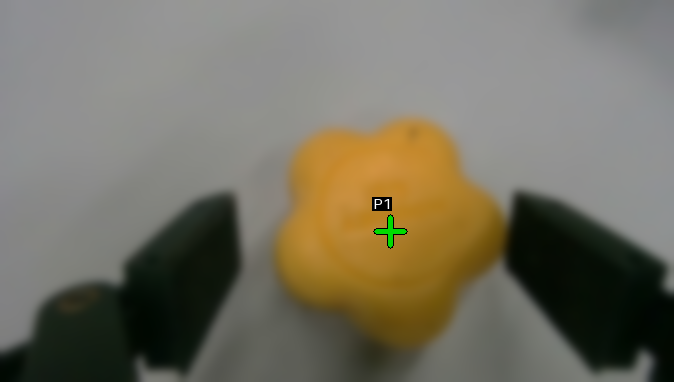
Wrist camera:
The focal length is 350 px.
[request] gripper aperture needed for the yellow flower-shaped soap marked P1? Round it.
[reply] Around 0.06 m, I'd say.
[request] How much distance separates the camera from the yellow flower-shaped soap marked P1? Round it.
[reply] Somewhere near 0.09 m.
